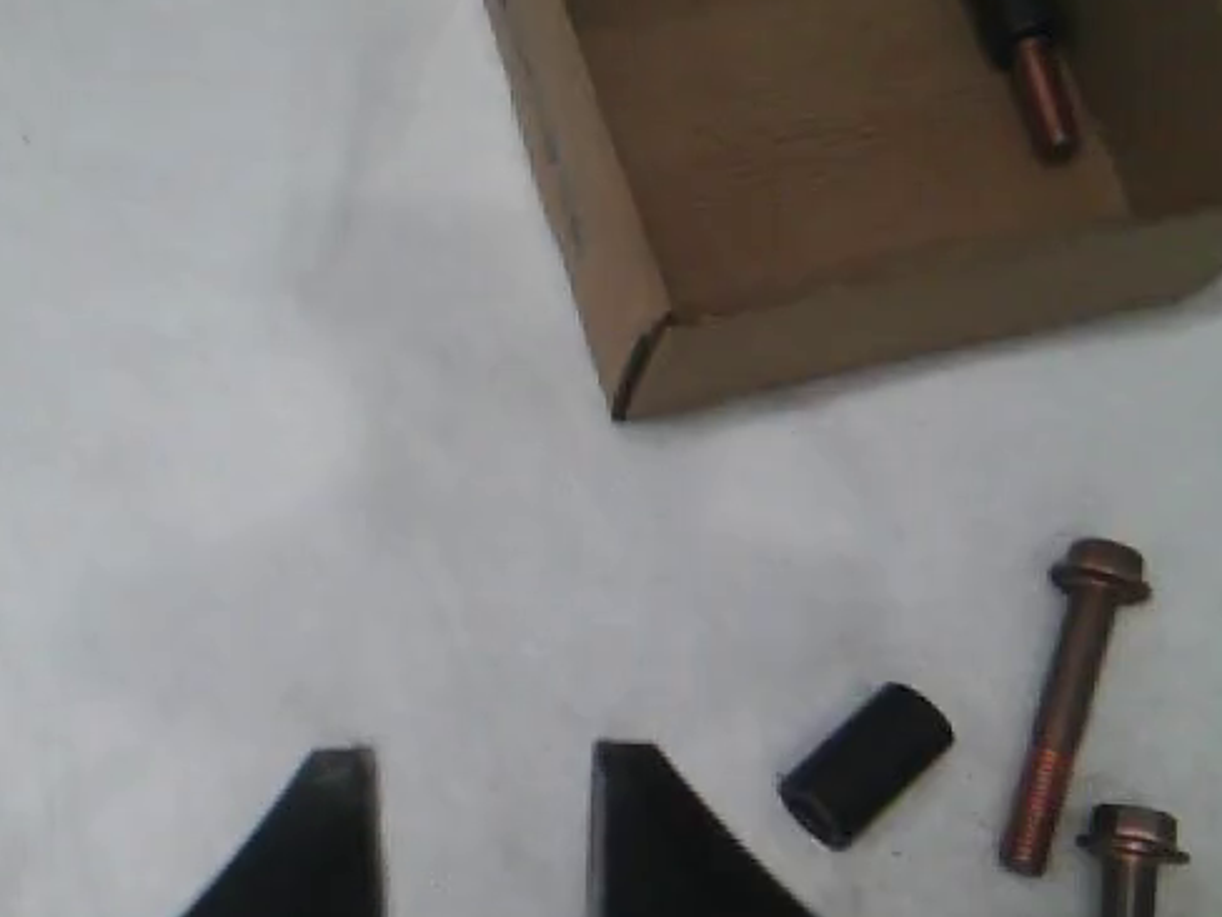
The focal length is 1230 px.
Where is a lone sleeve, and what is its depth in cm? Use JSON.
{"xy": [867, 767], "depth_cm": 25.3}
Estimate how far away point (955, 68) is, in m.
0.332
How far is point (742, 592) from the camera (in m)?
0.280
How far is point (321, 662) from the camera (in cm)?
26.7
